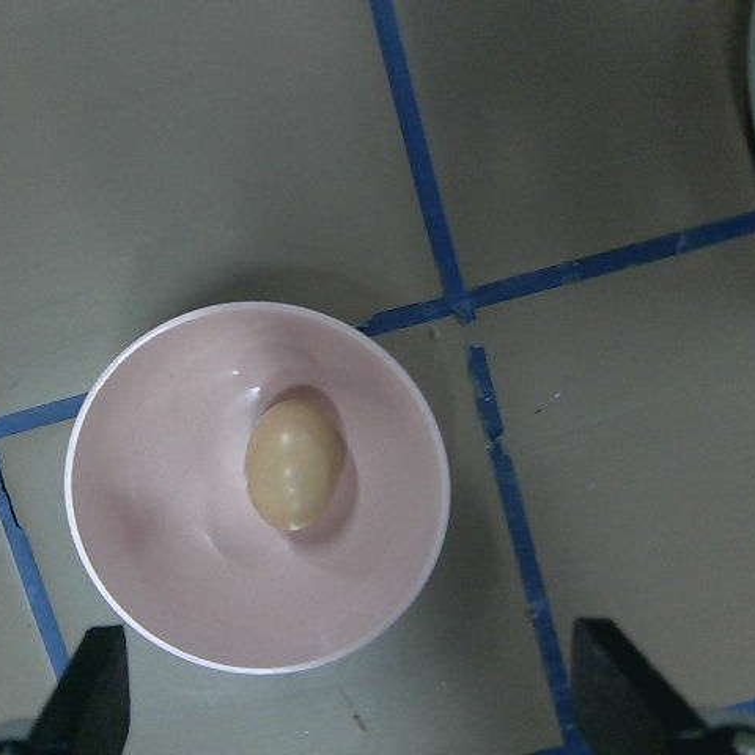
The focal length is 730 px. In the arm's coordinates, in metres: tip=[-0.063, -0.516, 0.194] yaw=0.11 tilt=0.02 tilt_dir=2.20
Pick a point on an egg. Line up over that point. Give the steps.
Egg: pixel (294, 455)
Where the gripper would land: (322, 478)
Error right in the image ~ -0.011 m
Error up in the image ~ 0.010 m
Image right, in the arm's axes = (cos(yaw), sin(yaw)) = (cos(0.11), sin(0.11)) = (0.994, 0.110)
Image up, in the arm's axes = (-sin(yaw), cos(yaw)) = (-0.110, 0.994)
Move = error right * image right + error up * image up = -0.011 * (0.994, 0.110) + 0.010 * (-0.110, 0.994) = (-0.012, 0.009) m
New position = tip + move = (-0.063, -0.516) + (-0.012, 0.009) = (-0.075, -0.507) m
Length of the move = sqrt((-0.012)**2 + 0.009**2) = 0.015 m
Lined up before the move (within 0.02 m)? 0.015 < 0.02, so yes
